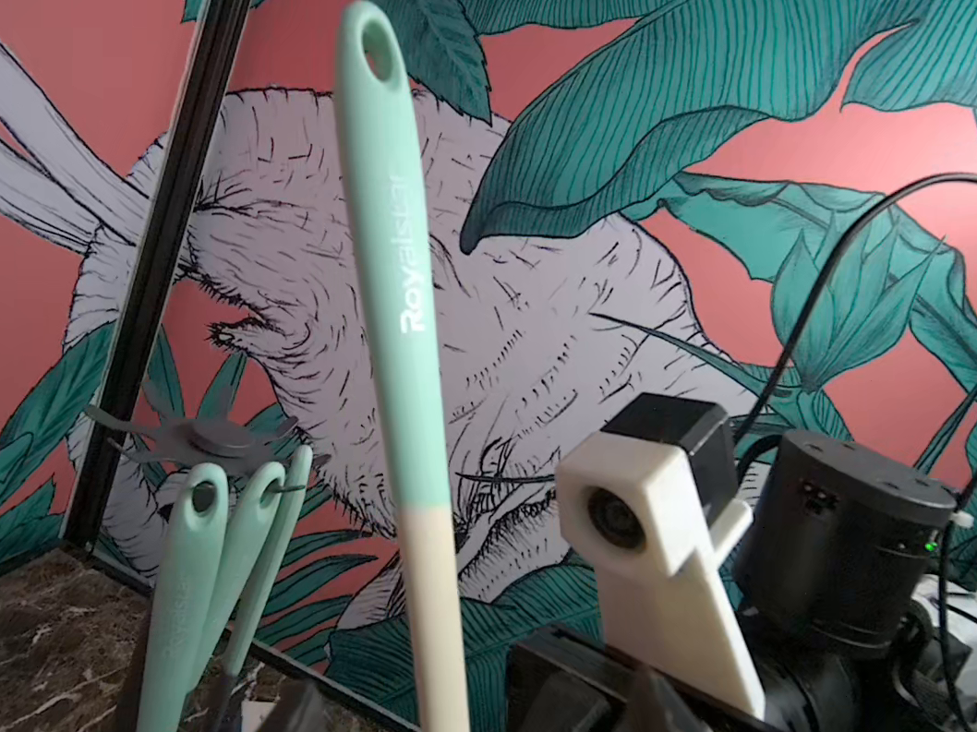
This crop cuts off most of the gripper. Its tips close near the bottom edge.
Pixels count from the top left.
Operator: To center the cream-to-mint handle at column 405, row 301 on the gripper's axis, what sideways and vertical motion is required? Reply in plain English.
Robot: The gripper should go 0.9 cm left and 5.7 cm up.
